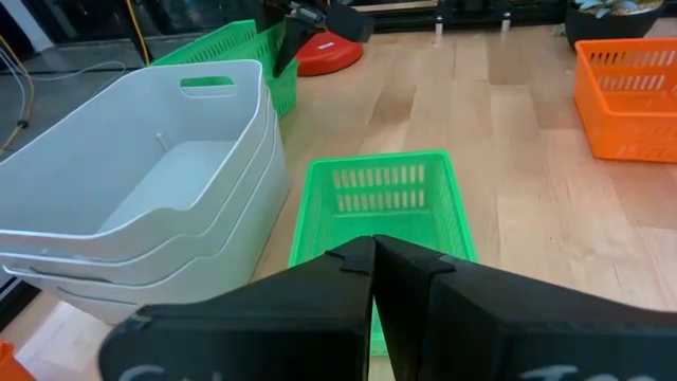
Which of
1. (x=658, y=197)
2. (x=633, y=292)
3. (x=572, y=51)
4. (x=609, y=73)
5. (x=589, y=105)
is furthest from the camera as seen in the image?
(x=572, y=51)

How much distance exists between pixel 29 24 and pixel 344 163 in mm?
4849

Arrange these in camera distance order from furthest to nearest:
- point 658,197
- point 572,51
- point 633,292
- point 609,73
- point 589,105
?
point 572,51 → point 609,73 → point 589,105 → point 658,197 → point 633,292

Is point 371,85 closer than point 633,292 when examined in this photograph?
No

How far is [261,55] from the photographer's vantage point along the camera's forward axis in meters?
0.39

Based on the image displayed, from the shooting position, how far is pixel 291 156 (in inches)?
16.11

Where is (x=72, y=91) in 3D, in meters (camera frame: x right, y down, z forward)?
(-2.411, -0.918, 3.033)

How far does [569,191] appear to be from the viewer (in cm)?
31.0

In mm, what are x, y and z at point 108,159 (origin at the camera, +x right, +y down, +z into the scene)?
(-225, -33, 327)

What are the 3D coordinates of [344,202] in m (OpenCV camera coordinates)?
(0.002, 0.008, 0.318)

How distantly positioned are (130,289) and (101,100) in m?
0.20

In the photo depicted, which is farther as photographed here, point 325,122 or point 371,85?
point 371,85

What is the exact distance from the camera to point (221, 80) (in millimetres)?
352

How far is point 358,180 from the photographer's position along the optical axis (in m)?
0.30

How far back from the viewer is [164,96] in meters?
0.36

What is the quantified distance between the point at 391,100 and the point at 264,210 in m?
0.27

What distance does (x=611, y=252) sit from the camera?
10.11 inches

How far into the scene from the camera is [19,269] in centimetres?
22.8

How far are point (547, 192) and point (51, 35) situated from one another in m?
4.92

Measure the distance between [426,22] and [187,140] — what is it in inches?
19.10

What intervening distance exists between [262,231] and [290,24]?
0.24 meters

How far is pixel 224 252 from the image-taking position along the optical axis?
0.806 feet

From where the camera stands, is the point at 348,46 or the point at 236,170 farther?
the point at 348,46
